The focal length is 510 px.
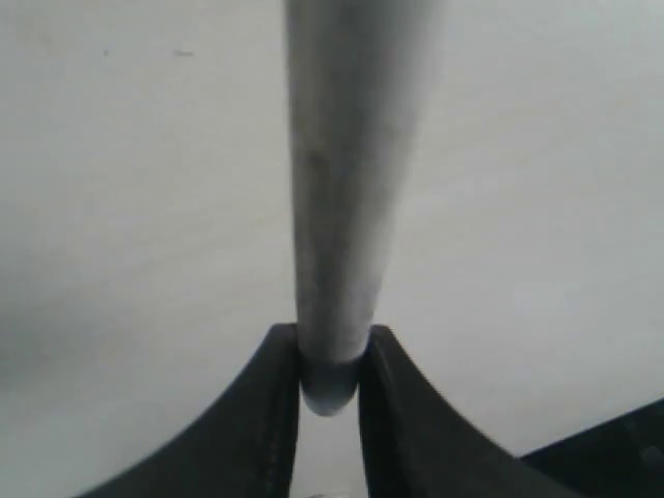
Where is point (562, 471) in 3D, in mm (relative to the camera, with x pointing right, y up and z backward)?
(136, -144, -302)

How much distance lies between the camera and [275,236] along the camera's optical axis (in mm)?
162

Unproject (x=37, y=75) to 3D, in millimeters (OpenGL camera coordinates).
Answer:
(-68, 35, -119)

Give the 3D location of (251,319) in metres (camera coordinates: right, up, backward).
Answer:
(-0.027, -0.032, -0.177)

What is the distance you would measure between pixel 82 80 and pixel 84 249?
4.9 cm

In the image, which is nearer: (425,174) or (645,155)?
(425,174)

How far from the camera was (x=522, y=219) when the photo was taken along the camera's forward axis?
7.40 inches

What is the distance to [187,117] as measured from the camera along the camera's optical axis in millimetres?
134

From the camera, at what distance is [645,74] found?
16.8 centimetres

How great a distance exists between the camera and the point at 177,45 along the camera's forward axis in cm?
12.4

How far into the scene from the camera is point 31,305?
5.95 inches

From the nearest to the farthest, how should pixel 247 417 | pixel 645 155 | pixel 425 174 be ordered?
pixel 247 417, pixel 425 174, pixel 645 155

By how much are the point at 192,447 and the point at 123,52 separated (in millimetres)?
93

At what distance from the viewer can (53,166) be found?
0.132 meters

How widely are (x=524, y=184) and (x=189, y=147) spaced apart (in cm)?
11.4

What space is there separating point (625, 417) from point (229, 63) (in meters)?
0.290

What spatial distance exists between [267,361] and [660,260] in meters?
0.201

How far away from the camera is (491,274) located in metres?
0.199

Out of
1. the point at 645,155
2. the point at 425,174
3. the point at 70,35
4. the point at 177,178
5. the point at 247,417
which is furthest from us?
the point at 645,155

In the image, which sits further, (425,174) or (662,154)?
(662,154)

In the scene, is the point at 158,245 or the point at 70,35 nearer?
the point at 70,35

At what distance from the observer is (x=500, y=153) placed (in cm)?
16.9
